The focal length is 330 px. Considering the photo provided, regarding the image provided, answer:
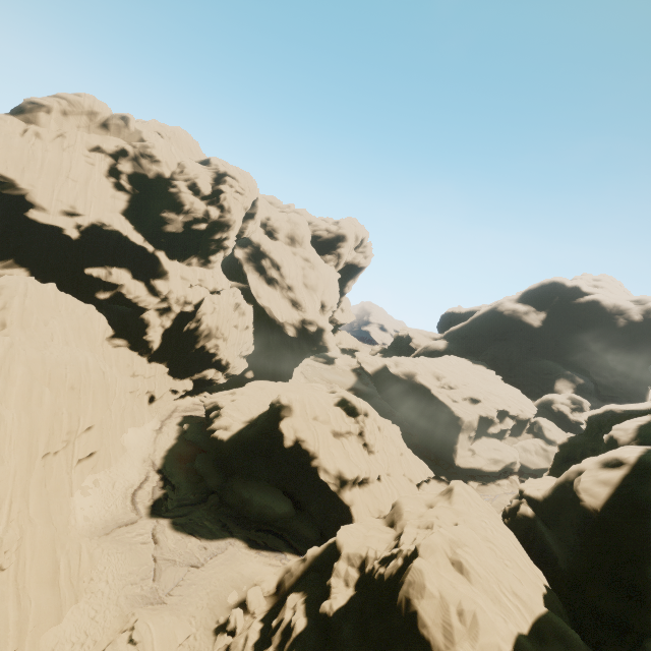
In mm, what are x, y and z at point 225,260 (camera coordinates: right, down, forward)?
(-23836, -15367, 77438)

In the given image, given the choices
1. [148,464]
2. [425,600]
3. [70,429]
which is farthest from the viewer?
[148,464]

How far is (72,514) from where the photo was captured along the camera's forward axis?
2494 centimetres

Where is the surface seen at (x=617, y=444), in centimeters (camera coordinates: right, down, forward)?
(2587, 1048, 2880)

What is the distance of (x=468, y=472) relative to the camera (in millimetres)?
52250

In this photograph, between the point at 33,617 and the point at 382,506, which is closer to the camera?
the point at 33,617

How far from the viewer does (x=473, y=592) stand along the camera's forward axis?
15062mm

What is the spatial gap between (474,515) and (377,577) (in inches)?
320

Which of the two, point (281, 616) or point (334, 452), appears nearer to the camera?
point (281, 616)

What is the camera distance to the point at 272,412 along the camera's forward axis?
3247 cm

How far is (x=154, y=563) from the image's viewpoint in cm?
2361

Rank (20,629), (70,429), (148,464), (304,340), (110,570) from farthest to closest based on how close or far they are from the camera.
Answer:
1. (304,340)
2. (148,464)
3. (70,429)
4. (110,570)
5. (20,629)

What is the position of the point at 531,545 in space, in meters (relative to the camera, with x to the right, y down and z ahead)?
(16.37, 17.51, 25.88)

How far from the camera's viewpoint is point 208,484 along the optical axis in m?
32.8

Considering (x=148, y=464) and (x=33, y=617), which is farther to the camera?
(x=148, y=464)

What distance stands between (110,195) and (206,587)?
50.0 m

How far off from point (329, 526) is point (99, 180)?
5355cm

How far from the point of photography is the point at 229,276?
75.2 metres

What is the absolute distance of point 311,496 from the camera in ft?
106

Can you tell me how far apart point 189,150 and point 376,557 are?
74.3 meters

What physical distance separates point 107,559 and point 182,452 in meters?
14.5

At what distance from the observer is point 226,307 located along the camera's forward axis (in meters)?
53.7

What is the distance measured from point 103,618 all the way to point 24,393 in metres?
15.2
